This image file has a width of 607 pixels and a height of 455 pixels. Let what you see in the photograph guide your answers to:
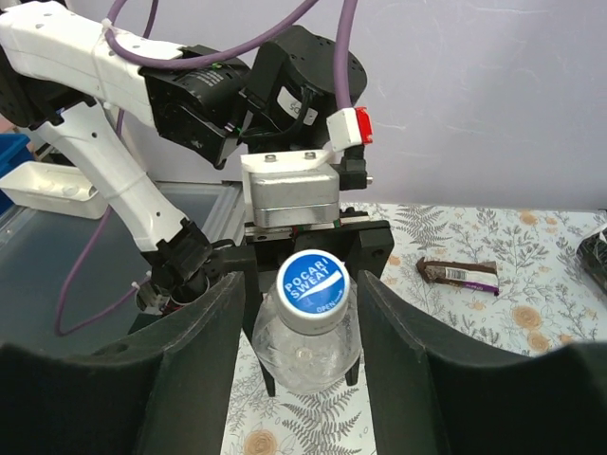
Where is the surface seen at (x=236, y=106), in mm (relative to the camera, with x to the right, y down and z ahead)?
(-51, -95, 282)

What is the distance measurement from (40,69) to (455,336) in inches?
16.69

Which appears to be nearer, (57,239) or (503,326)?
(503,326)

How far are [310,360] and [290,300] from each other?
1.69 inches

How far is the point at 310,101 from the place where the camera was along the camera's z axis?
228 mm

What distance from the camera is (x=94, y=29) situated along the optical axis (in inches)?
12.57

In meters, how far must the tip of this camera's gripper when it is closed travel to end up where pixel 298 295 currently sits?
0.008

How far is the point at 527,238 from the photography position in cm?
64.7

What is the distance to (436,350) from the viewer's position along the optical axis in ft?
0.236

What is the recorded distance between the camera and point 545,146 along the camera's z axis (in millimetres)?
661

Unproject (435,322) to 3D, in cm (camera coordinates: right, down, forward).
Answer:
(3.3, 2.3, 9.2)

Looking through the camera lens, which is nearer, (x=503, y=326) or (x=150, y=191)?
(x=150, y=191)

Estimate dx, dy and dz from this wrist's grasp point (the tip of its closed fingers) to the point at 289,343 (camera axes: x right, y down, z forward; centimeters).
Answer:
(-0.5, 3.2, 2.0)

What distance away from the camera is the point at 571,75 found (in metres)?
0.577

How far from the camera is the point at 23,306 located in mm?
639

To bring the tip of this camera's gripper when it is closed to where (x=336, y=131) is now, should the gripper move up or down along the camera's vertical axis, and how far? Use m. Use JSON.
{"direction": "up", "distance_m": 0.070}

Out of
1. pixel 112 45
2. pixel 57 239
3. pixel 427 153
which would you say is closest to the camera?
pixel 112 45

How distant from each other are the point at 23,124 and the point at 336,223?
1.254 feet

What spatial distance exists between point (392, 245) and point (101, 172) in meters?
0.375

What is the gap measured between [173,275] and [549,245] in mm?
614

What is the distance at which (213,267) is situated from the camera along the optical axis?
62.2 cm

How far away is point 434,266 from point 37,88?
0.565 m

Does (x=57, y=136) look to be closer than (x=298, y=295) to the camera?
No

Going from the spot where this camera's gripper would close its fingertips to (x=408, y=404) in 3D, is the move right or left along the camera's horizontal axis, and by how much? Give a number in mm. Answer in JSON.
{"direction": "right", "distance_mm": 23}

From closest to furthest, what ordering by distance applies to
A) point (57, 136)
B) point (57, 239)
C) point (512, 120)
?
point (57, 136) < point (512, 120) < point (57, 239)

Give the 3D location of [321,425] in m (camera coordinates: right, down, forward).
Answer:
(0.021, 0.239, 0.457)

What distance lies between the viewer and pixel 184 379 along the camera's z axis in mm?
74
